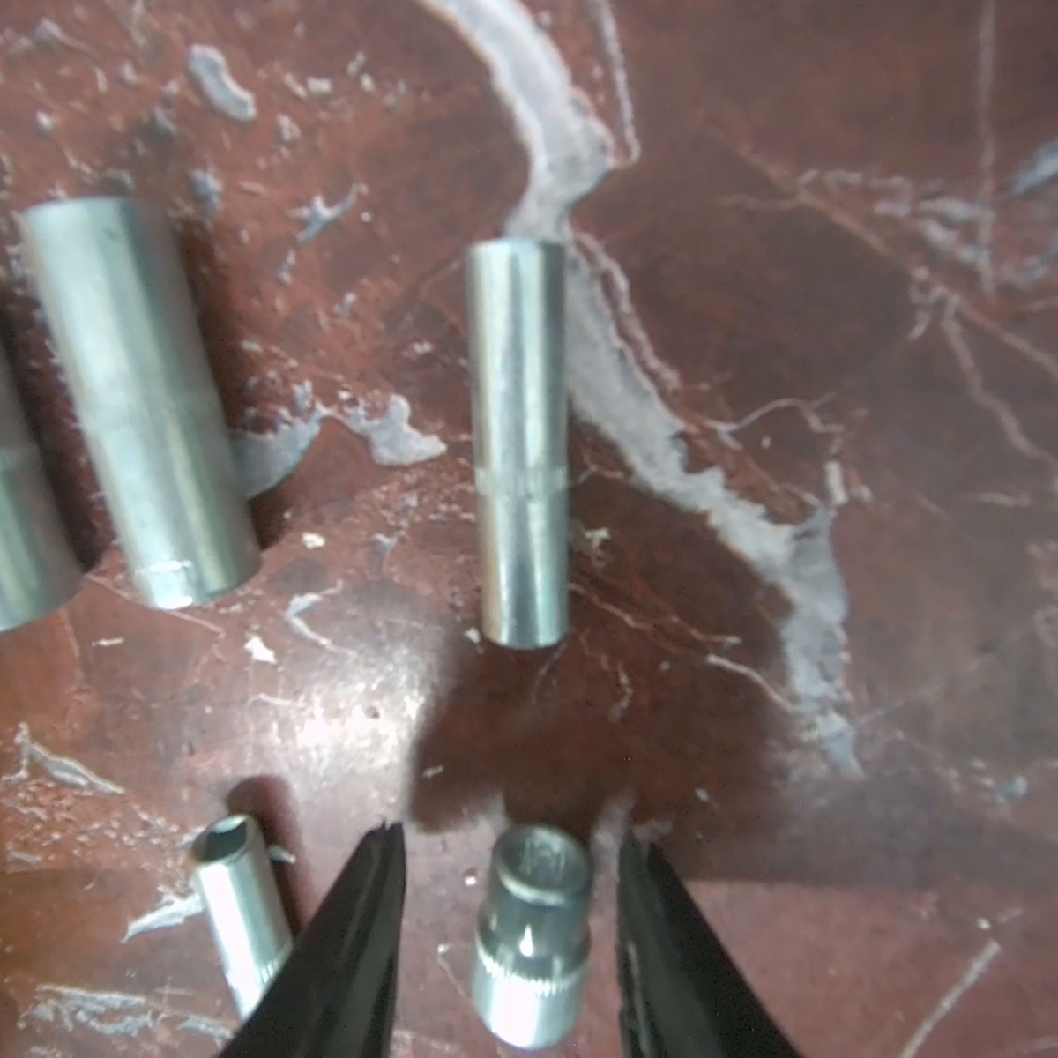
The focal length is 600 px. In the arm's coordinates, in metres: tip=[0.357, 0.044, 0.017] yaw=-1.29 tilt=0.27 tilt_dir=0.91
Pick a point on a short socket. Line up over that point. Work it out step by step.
Short socket: at (530, 927)
Where the gripper would land: (507, 860)
Error right in the picture ≈ 0.004 m
Error up in the picture ≈ -0.005 m
Picture right, in the arm's axes = (cos(yaw), sin(yaw)) = (cos(-1.29), sin(-1.29)) = (0.277, -0.961)
Picture up, in the arm's axes = (-sin(yaw), cos(yaw)) = (0.961, 0.277)
Move = error right × picture right + error up × picture up = 0.004 × (0.277, -0.961) + (-0.005) × (0.961, 0.277) = (-0.004, -0.005) m
New position = tip + move = (0.357, 0.044) + (-0.004, -0.005) = (0.353, 0.039) m
Length of the move = √((-0.004)² + (-0.005)²) = 0.006 m
Lined up to begin with (within 0.02 m)? 0.006 < 0.02, so yes
